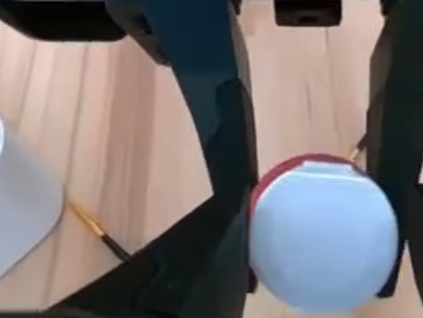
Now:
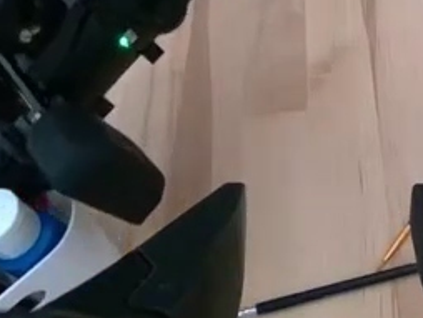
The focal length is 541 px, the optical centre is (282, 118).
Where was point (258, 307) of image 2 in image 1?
hidden
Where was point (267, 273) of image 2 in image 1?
hidden
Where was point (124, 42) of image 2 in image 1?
moved
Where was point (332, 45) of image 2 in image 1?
out of view
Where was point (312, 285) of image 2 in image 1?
hidden
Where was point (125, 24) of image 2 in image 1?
moved
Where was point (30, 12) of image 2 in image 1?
moved
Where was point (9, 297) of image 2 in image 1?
out of view
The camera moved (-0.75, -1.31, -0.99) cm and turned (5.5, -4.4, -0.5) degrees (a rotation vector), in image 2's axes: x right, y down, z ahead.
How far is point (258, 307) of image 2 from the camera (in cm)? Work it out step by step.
In image 1: hidden, so can't triangulate
Depth: about 29.7 cm
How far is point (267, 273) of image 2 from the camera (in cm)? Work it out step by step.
In image 1: hidden, so can't triangulate
Depth: about 31.0 cm
